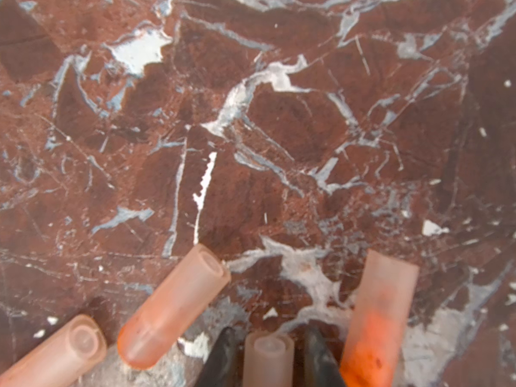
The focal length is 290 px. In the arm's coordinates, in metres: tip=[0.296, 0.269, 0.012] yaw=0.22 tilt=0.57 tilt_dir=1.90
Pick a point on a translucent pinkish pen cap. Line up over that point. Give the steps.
Translucent pinkish pen cap: pixel (197, 279)
Spot straight below the gripper: (261, 341)
Offset right in the picture ≈ -0.018 m
Offset up in the picture ≈ 0.020 m
Picture right, in the arm's axes = (cos(yaw), sin(yaw)) = (cos(0.22), sin(0.22)) = (0.976, 0.218)
Picture up, in the arm's axes = (-sin(yaw), cos(yaw)) = (-0.218, 0.976)
Move = offset right × picture right + offset up × picture up = -0.018 × (0.976, 0.218) + 0.020 × (-0.218, 0.976) = (-0.022, 0.016) m
Goal = tip + move = (0.296, 0.269) + (-0.022, 0.016) = (0.274, 0.285) m
Distance to move = √((-0.022)² + 0.016²) = 0.027 m
Lined up already (within 0.02 m)? 0.027 ≥ 0.02, so no
